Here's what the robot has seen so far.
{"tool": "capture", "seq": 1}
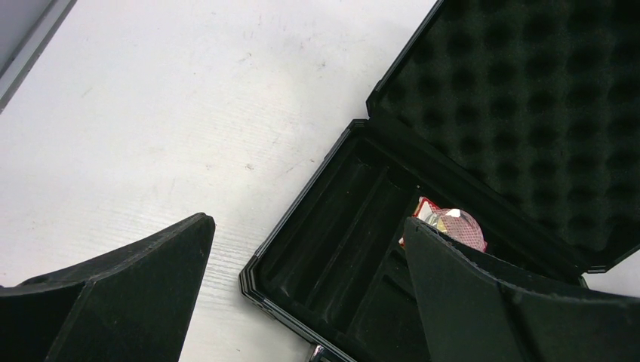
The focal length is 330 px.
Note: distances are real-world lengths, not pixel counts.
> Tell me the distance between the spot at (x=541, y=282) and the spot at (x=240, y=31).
42.4 cm
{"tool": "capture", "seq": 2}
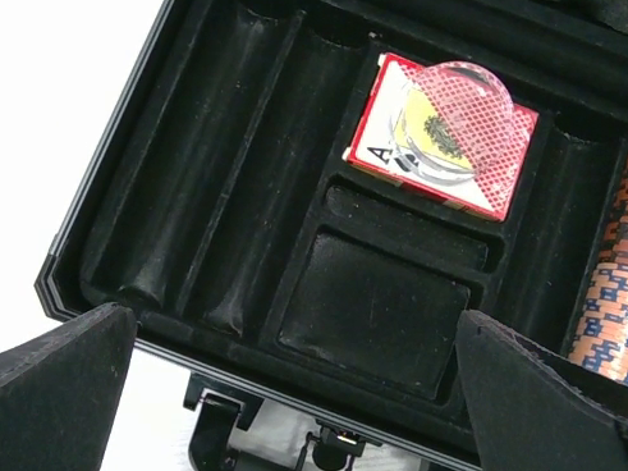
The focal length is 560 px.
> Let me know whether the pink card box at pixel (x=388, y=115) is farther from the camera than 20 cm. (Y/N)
Y
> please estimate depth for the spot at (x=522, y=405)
10.0 cm
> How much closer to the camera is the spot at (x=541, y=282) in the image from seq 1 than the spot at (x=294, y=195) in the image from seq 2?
23.0 cm
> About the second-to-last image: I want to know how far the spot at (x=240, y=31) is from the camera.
40.9 cm
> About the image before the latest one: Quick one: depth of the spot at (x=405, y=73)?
33.5 cm
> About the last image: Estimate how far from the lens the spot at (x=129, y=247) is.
28.8 cm
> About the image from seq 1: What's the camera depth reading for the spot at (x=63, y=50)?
33.5 cm
